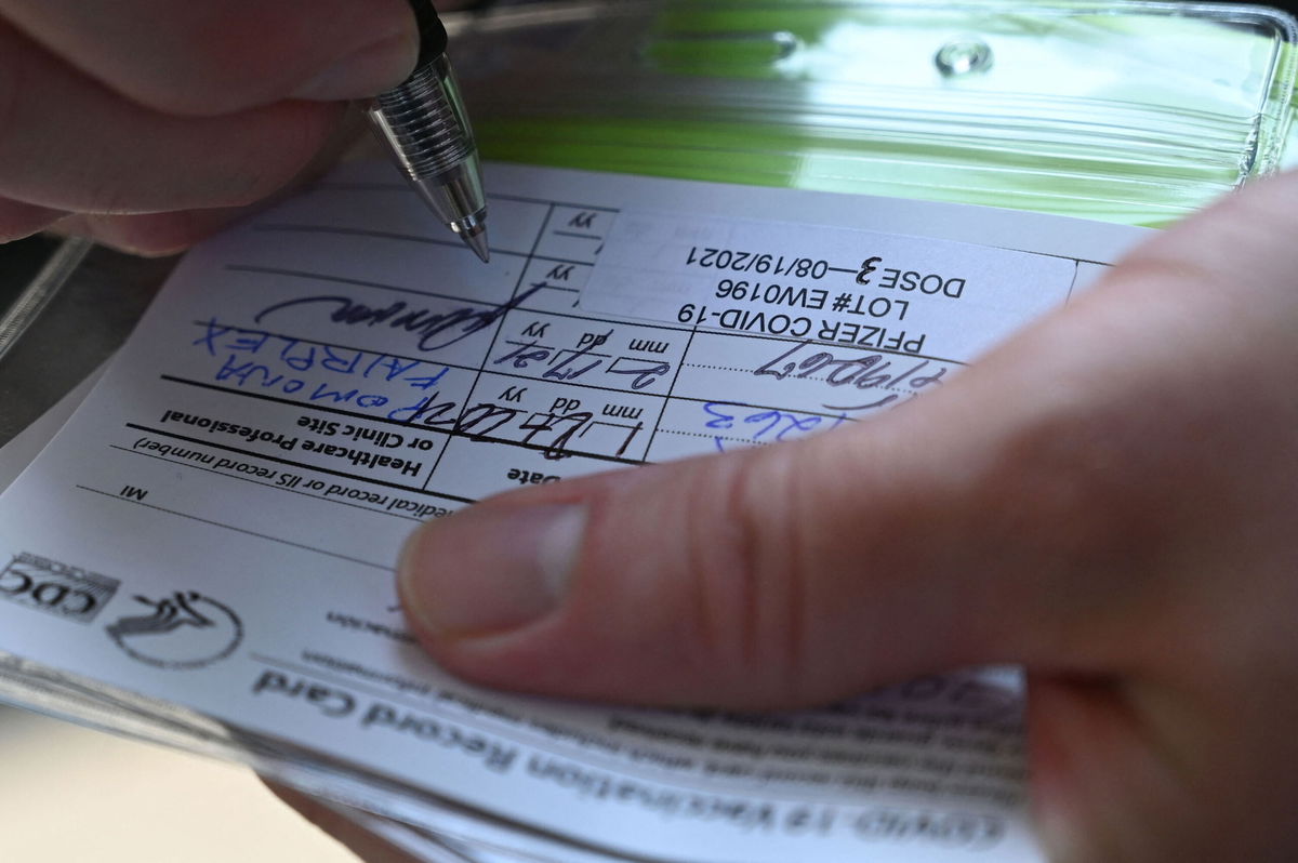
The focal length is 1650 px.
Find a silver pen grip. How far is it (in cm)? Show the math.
Pixel: (435, 148)
Endpoints: (409, 78), (485, 257)
Apparent size = √((485 − 409)² + (257 − 78)²) = 194 px
Real size ≈ 2.3 cm
Distance from the camera = focal length × real size / apparent size = 1650 × 2.3 / 194 = 19.6 cm
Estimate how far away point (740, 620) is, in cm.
15.0
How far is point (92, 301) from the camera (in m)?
0.220
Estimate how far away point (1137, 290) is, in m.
0.150
